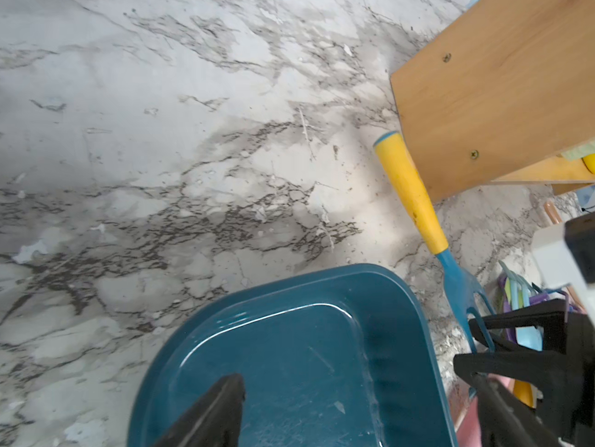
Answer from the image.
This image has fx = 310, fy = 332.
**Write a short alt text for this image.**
A robot gripper with a yellow-handled blue utensil next to a teal bin.

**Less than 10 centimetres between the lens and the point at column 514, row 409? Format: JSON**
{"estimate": true}

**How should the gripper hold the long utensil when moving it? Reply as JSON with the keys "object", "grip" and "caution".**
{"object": "blue utensil with a yellow handle", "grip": "close the jaws firmly around the handle", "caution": "keep it clear of the wooden piece and the rim of the bin while moving"}

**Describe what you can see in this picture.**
A black gripper is at a blue utensil with a yellow handle, beside a teal plastic bin and a wooden piece on a marble-patterned surface, with a cluster of colourful items at the right.

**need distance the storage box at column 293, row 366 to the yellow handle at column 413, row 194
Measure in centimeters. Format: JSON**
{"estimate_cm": 14.9}

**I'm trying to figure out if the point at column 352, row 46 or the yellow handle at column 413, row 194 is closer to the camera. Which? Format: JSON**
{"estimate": "yellow handle at column 413, row 194"}

